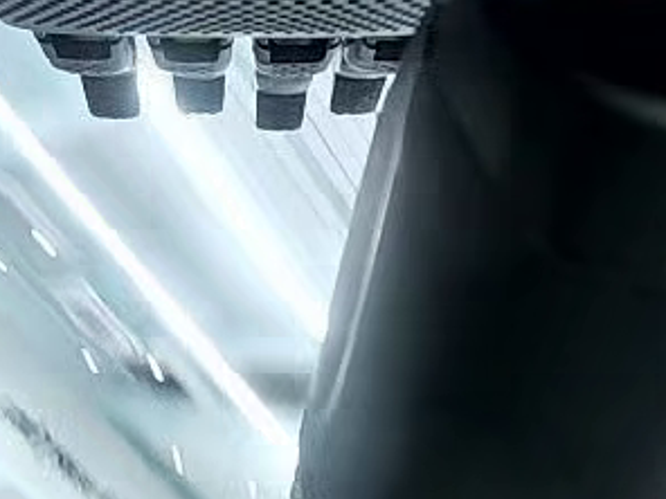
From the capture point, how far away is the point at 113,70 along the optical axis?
12.5 centimetres

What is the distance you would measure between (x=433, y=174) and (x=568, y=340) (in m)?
0.014

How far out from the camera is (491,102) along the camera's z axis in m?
0.045

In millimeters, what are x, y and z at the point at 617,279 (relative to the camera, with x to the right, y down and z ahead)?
(18, 2, 46)

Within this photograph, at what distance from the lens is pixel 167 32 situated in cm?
9.1

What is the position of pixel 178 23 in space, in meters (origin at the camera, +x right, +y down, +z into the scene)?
(-0.020, -0.029, 0.084)

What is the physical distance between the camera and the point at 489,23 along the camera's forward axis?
0.046m

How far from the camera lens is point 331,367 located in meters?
0.066

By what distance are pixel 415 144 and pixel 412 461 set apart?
0.97 inches

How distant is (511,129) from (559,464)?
2.5 cm

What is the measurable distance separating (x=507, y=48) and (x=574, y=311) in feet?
0.059

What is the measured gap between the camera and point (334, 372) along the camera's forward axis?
64 mm

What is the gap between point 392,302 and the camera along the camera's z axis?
2.09 inches

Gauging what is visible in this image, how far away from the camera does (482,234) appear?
47 millimetres

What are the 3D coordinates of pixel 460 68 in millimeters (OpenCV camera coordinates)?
(9, -13, 47)

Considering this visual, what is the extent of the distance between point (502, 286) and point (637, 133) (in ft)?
0.041

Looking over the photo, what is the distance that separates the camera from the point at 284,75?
0.138m
